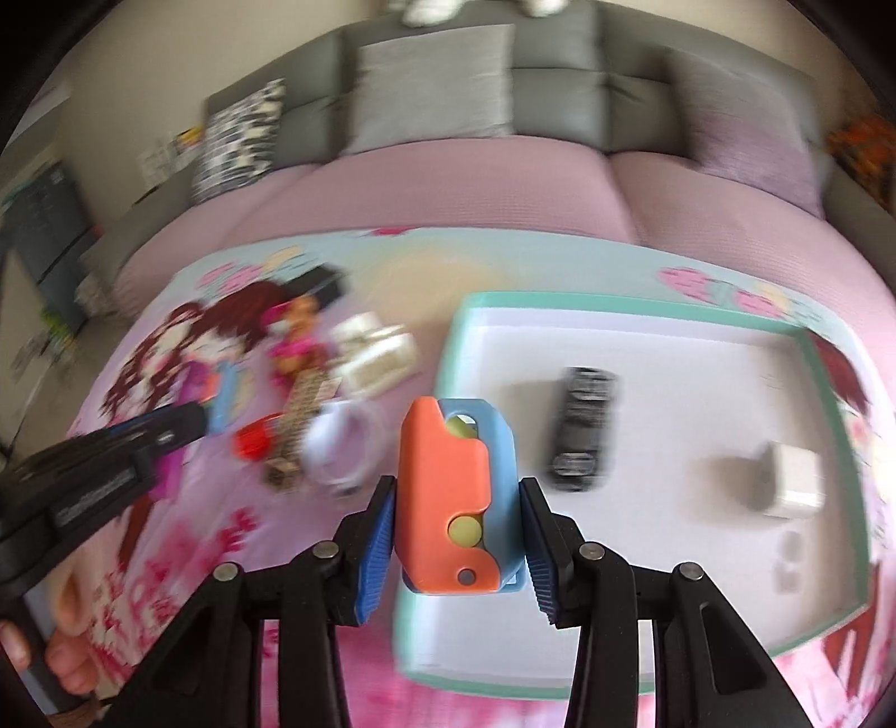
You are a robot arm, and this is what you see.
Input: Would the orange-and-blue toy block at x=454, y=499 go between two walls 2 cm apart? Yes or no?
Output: No
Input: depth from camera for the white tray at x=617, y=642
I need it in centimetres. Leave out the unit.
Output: 4.7
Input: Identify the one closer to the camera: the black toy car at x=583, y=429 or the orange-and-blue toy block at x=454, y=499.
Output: orange-and-blue toy block
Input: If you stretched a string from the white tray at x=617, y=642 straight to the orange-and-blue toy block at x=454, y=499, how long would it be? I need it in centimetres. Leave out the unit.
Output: 6.6
